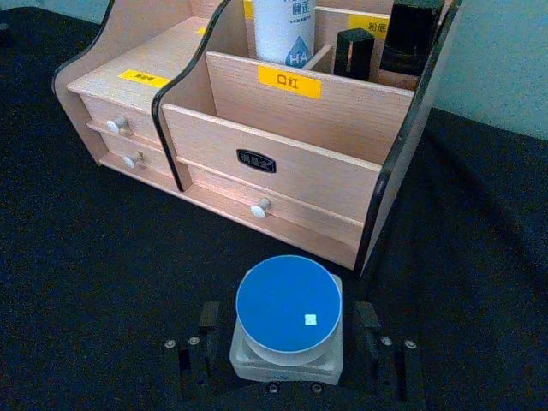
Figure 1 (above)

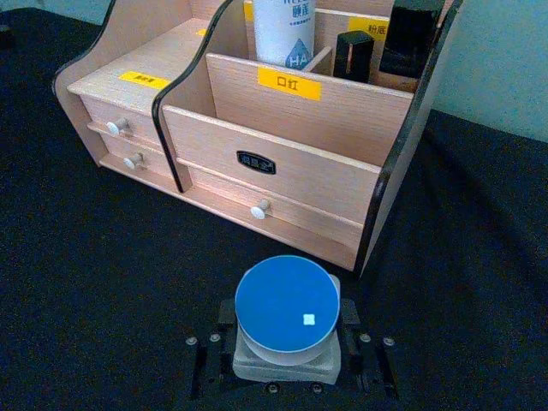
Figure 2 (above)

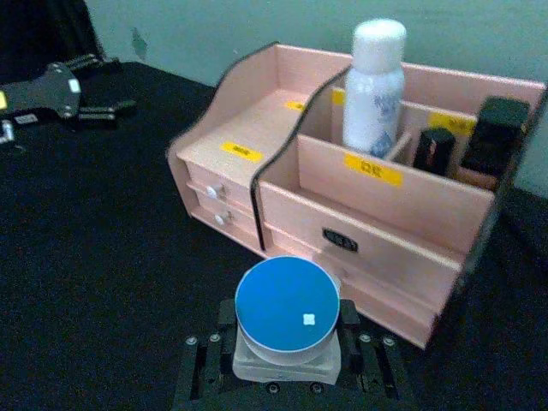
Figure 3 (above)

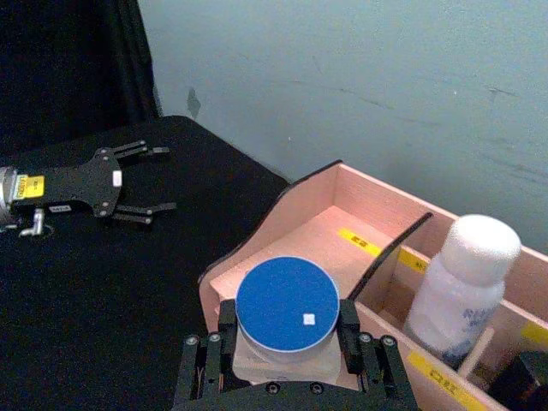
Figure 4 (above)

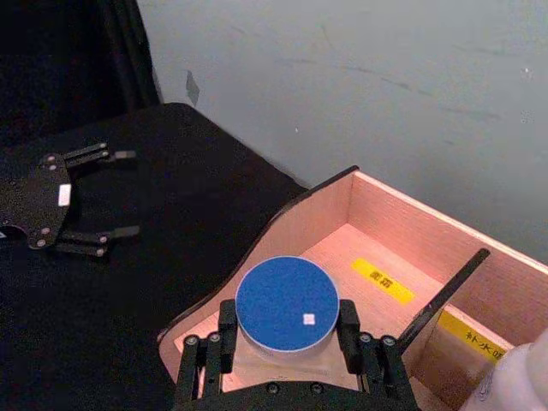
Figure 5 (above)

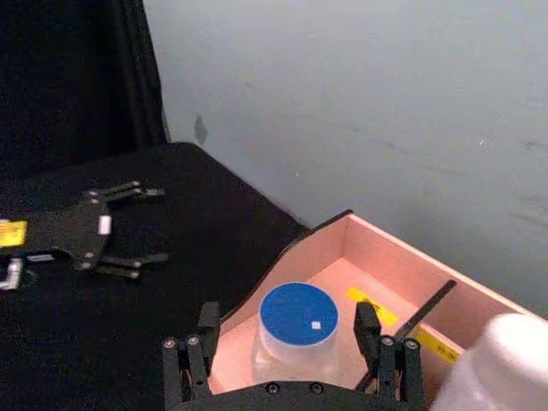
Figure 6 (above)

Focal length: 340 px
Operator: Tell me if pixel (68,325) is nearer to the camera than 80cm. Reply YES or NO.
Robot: YES
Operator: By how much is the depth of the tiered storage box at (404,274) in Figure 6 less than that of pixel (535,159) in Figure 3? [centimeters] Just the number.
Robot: 6.0
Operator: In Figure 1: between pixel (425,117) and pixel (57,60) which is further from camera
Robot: pixel (57,60)
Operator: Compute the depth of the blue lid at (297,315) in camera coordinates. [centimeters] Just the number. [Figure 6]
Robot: 21.0
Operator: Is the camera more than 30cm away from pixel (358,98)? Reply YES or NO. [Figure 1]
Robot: NO
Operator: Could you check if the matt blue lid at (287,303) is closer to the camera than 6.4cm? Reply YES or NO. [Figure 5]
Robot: NO
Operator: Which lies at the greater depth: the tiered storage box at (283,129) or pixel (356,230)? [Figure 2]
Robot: tiered storage box at (283,129)
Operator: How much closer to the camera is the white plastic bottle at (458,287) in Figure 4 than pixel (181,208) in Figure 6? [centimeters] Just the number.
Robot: 38.8
